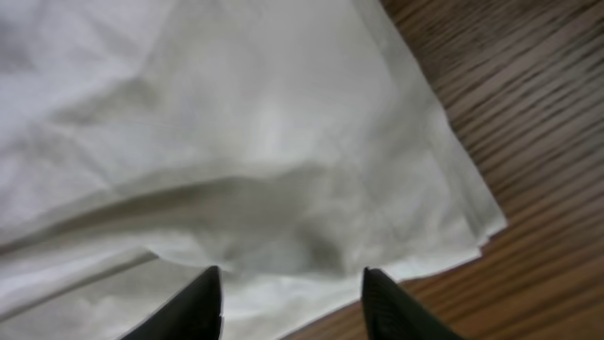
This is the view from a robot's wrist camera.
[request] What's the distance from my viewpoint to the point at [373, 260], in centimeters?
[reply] Roughly 13.6 cm from the viewpoint.
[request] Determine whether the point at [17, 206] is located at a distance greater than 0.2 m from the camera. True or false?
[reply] False.
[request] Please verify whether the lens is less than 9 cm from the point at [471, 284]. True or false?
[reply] False.
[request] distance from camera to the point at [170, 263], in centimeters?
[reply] Roughly 12.6 cm.
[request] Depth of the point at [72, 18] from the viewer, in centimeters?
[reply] Approximately 9.1 cm.
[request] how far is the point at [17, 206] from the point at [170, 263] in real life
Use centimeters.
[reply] Close to 6.3 cm.
